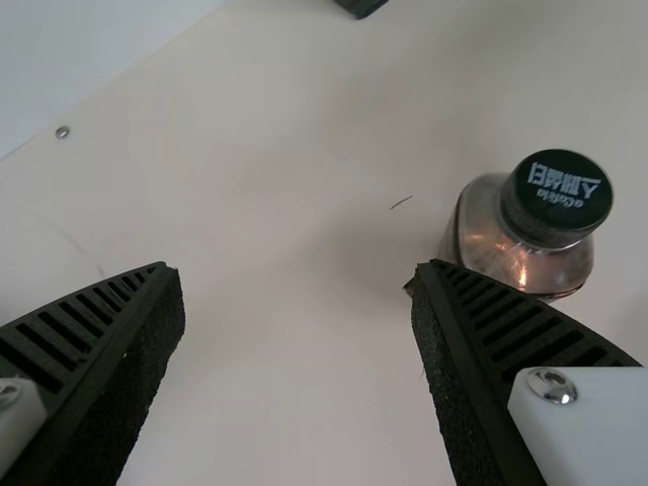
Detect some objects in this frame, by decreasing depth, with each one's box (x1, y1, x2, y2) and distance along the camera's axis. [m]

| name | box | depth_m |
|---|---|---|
| clear bottle | [438, 150, 613, 301] | 0.162 |
| black plastic object | [501, 150, 613, 248] | 0.157 |
| black plastic object | [412, 260, 640, 486] | 0.088 |
| black plastic object | [0, 262, 184, 486] | 0.080 |

